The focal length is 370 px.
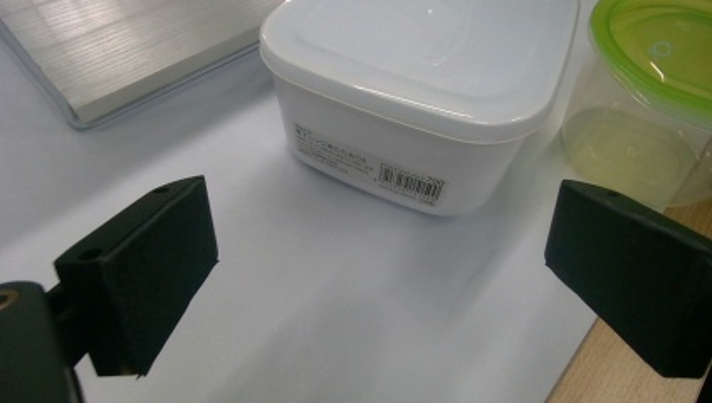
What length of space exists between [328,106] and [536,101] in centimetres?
7.3

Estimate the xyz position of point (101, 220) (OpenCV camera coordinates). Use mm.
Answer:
(-115, 9, 163)

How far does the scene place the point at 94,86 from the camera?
0.193 metres

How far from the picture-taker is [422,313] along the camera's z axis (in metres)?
0.143

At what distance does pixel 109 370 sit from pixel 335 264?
0.095m

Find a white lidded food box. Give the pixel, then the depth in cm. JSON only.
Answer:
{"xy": [420, 76], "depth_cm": 12.6}

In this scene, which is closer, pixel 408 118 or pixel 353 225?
pixel 408 118

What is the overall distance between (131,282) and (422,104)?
9.3 cm

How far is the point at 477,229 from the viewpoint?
0.546ft

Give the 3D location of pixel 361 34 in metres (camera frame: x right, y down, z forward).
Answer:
(0.002, -0.065, 0.141)

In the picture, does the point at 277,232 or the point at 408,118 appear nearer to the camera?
the point at 408,118

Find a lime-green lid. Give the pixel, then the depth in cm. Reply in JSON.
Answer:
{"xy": [647, 57], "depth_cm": 14.7}

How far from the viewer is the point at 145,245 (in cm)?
6.9

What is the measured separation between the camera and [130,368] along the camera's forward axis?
0.066 m

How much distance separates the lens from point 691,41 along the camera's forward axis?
0.158m

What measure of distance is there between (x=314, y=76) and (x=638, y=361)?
173mm

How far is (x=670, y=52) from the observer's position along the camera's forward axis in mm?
154

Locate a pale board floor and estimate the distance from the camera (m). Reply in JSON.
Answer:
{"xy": [126, 51], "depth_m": 0.212}

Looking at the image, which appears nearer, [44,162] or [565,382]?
[565,382]

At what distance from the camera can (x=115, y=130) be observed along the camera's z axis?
195 mm
